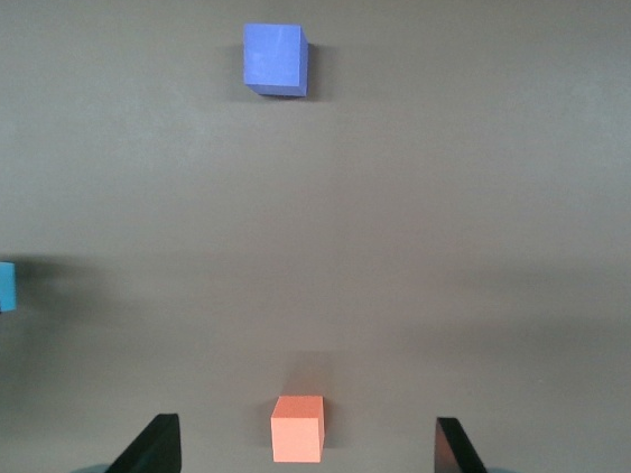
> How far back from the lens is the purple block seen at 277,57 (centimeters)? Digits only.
45.3
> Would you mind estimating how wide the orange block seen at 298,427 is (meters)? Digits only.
0.067
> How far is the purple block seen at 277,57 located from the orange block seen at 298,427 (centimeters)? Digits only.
43.3
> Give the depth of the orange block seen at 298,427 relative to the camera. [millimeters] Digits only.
546
